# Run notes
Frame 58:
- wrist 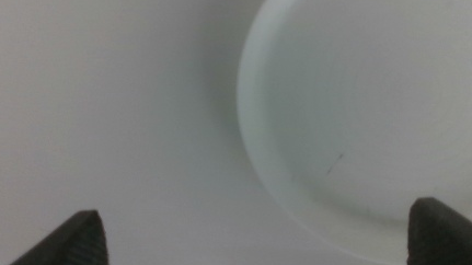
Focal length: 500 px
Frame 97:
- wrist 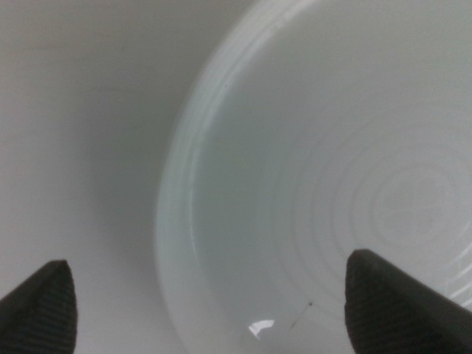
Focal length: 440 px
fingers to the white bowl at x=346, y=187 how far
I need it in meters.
0.064 metres
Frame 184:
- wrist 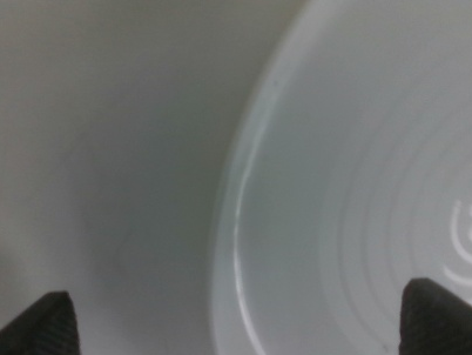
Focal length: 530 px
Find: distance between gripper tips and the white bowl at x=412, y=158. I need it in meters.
0.068 metres
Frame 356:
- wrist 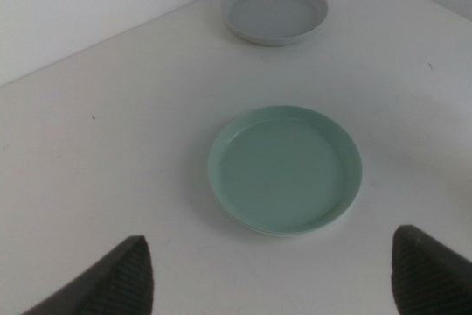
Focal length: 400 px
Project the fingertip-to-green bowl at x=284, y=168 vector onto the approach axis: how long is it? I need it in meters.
0.349 metres
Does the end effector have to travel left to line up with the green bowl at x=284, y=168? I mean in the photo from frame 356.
no
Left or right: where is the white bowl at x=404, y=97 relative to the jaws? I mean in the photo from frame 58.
right
